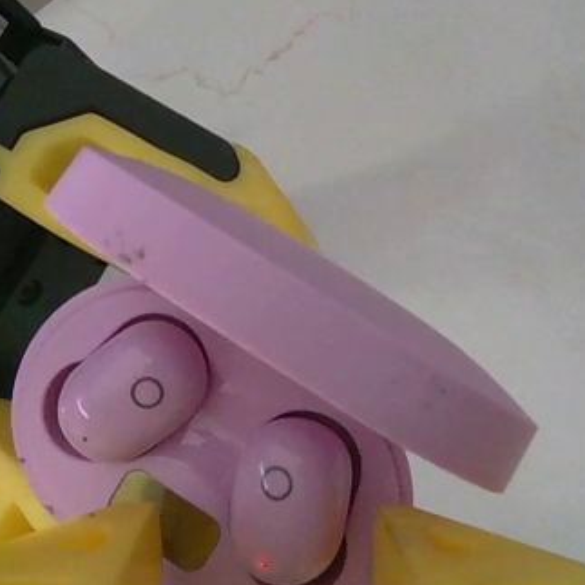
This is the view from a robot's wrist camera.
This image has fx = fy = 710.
The earbud @ x=142, y=383: how wide? -> 0.014 m.
Let me know the length of the earbud @ x=142, y=383. -> 0.021 m.
At what distance from the camera does the earbud @ x=142, y=383 appear? -> 0.091 m.
